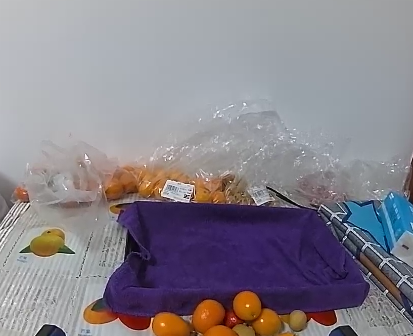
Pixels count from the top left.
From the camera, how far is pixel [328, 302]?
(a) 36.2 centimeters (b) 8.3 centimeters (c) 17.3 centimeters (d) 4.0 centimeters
a
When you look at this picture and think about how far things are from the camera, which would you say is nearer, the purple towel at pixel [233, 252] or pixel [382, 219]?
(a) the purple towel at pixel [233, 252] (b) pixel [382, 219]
a
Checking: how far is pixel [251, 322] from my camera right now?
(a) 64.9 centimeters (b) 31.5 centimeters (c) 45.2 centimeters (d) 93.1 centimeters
b
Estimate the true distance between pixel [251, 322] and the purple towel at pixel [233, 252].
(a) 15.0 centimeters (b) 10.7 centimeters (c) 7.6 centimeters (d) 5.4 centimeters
a
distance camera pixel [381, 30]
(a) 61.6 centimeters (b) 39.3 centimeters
a
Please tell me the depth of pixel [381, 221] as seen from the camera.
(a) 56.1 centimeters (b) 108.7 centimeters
a
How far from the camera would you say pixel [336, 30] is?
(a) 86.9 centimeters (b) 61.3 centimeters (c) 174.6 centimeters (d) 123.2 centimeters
b
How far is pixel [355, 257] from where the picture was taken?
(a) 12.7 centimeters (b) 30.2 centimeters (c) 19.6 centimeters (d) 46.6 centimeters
d
